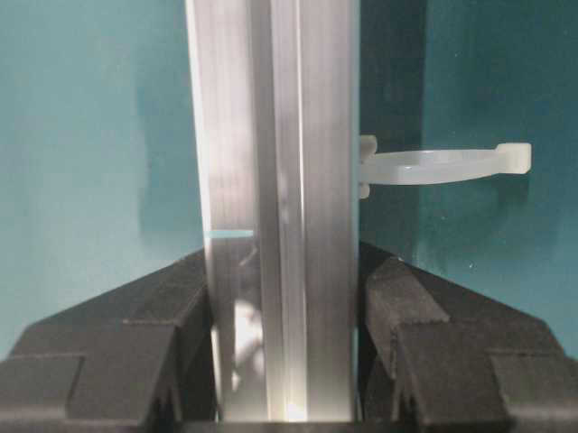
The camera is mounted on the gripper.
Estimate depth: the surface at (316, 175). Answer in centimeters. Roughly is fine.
Approximately 11 centimeters
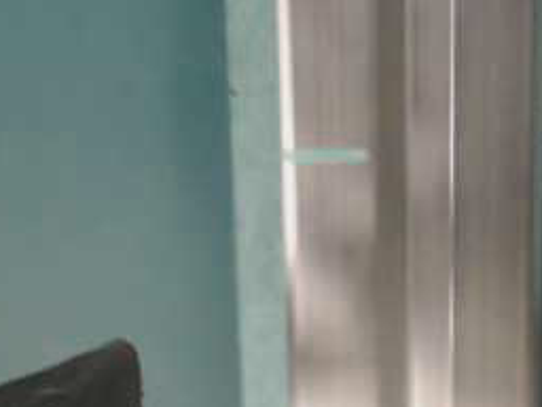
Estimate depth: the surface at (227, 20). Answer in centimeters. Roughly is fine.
Approximately 21 centimeters
